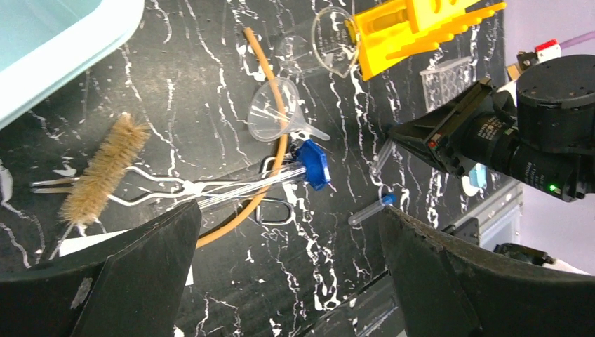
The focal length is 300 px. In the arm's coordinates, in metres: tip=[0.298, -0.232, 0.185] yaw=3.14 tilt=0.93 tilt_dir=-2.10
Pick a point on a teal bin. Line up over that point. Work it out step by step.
Teal bin: at (50, 45)
Where the gripper would land: (190, 173)
Gap right in the image ≈ -0.089 m
Gap up in the image ≈ 0.068 m
Image right, in the arm's axes = (cos(yaw), sin(yaw)) = (cos(3.14), sin(3.14)) = (-1.000, 0.002)
Image up, in the arm's axes = (-sin(yaw), cos(yaw)) = (-0.002, -1.000)
Move = gap right * image right + gap up * image up = -0.089 * (-1.000, 0.002) + 0.068 * (-0.002, -1.000) = (0.089, -0.068) m
Goal = tip + move = (0.298, -0.232) + (0.089, -0.068) = (0.387, -0.300) m
Distance to move = sqrt(0.089^2 + (-0.068)^2) = 0.112 m
Lined up before moving (within 0.02 m)? 0.112 >= 0.02, so no
